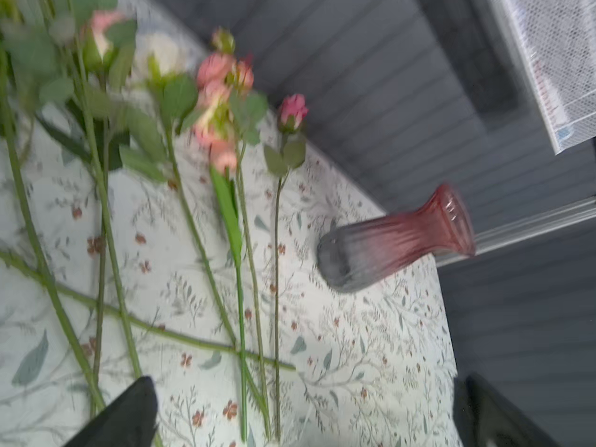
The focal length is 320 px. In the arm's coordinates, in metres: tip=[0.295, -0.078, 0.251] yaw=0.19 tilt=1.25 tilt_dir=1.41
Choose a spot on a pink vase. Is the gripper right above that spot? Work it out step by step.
Pink vase: pixel (365, 251)
Going straight down, the gripper lands at: (64, 436)
Error right in the image ≈ 0.277 m
Error up in the image ≈ 0.216 m
Image right, in the arm's axes = (cos(yaw), sin(yaw)) = (cos(0.19), sin(0.19)) = (0.982, 0.189)
Image up, in the arm's axes = (-sin(yaw), cos(yaw)) = (-0.189, 0.982)
Move = error right × image right + error up × image up = 0.277 × (0.982, 0.189) + 0.216 × (-0.189, 0.982) = (0.231, 0.264) m
Target = tip + move = (0.295, -0.078) + (0.231, 0.264) = (0.526, 0.186) m
Length of the move = √(0.231² + 0.264²) = 0.351 m
Lined up (within 0.02 m)? 0.351 ≥ 0.02, so no
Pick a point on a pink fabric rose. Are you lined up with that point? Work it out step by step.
Pink fabric rose: pixel (217, 65)
Going straight down, the gripper lands at: (64, 436)
Error right in the image ≈ 0.011 m
Error up in the image ≈ 0.373 m
Image right, in the arm's axes = (cos(yaw), sin(yaw)) = (cos(0.19), sin(0.19)) = (0.982, 0.189)
Image up, in the arm's axes = (-sin(yaw), cos(yaw)) = (-0.189, 0.982)
Move = error right × image right + error up × image up = 0.011 × (0.982, 0.189) + 0.373 × (-0.189, 0.982) = (-0.060, 0.368) m
Target = tip + move = (0.295, -0.078) + (-0.060, 0.368) = (0.235, 0.290) m
Length of the move = √((-0.060)² + 0.368²) = 0.373 m
Lined up (within 0.02 m)? 0.373 ≥ 0.02, so no
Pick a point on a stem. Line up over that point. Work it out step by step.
Stem: pixel (242, 202)
Going straight down, the gripper lands at: (64, 436)
Error right in the image ≈ 0.097 m
Error up in the image ≈ 0.230 m
Image right, in the arm's axes = (cos(yaw), sin(yaw)) = (cos(0.19), sin(0.19)) = (0.982, 0.189)
Image up, in the arm's axes = (-sin(yaw), cos(yaw)) = (-0.189, 0.982)
Move = error right × image right + error up × image up = 0.097 × (0.982, 0.189) + 0.230 × (-0.189, 0.982) = (0.052, 0.244) m
Target = tip + move = (0.295, -0.078) + (0.052, 0.244) = (0.347, 0.166) m
Length of the move = √(0.052² + 0.244²) = 0.249 m
Lined up already (within 0.02 m)? 0.249 ≥ 0.02, so no
